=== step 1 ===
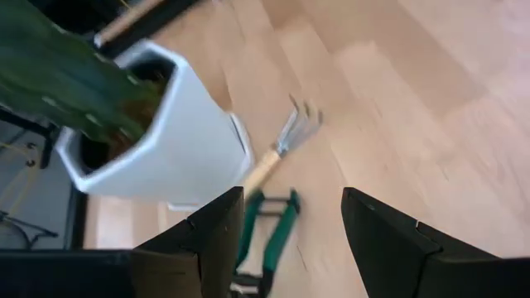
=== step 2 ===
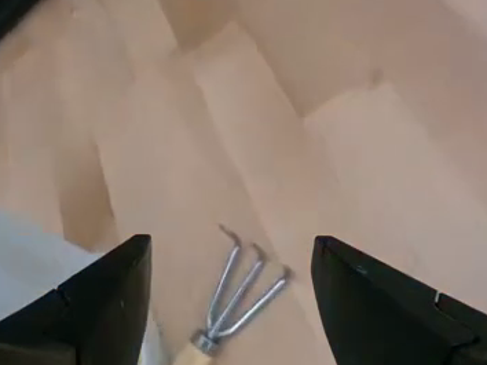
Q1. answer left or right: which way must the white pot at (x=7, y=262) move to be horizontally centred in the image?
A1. right

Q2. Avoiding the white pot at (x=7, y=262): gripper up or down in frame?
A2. up

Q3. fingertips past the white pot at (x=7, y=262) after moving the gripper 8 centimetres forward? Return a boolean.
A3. true

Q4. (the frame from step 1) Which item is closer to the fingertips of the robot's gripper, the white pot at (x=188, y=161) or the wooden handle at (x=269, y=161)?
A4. white pot

